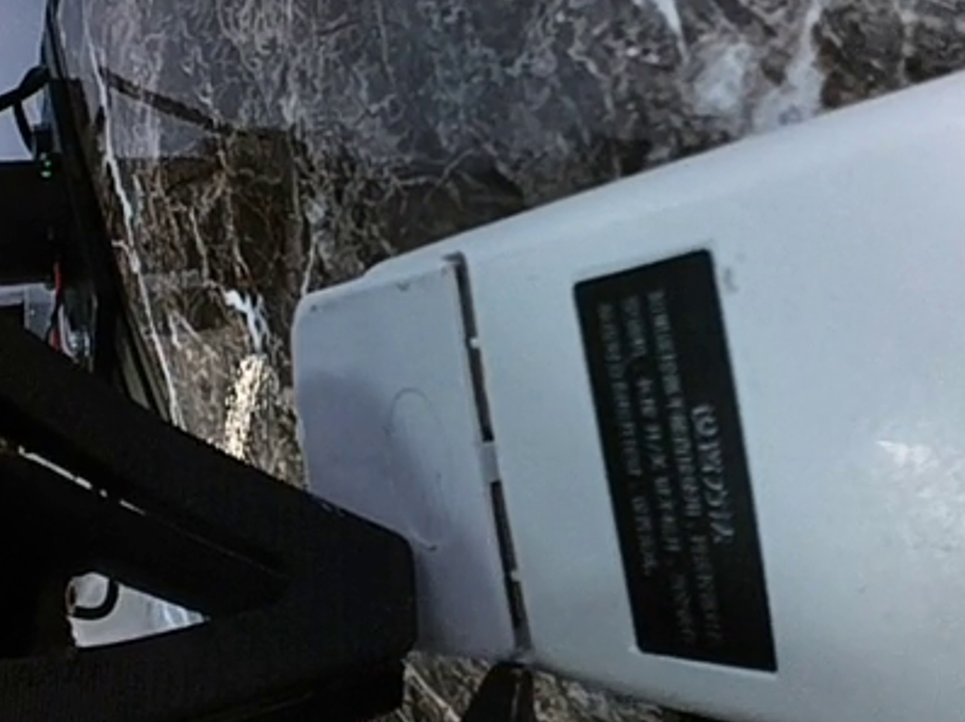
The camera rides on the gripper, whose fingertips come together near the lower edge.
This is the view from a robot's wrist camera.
Query: distance left right from fingers to the black printed label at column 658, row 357? Report lengths in m.
Result: 0.005 m right
Query: In the wrist-mounted camera's picture, how far above or below the tool's aim does the black printed label appear? Report lengths in m.
Result: 0.050 m up
